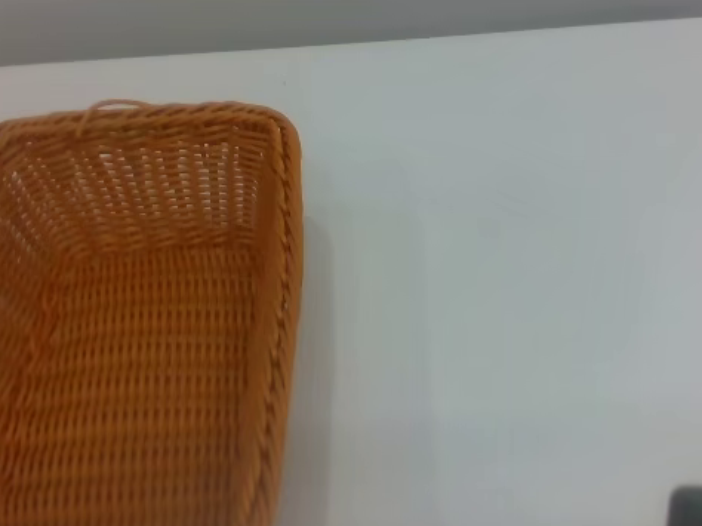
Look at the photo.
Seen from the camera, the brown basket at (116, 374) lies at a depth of 18.6 in.
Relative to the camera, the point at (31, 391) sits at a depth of 18.4 in.
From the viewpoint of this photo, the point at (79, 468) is 17.2 in away.
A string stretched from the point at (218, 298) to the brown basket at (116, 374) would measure 2.7 in.
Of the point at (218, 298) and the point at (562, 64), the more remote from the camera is the point at (562, 64).
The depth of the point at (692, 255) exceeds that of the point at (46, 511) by 2.6 in.
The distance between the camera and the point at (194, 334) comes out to 19.2 in.
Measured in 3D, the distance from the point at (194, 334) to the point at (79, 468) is 3.6 in.
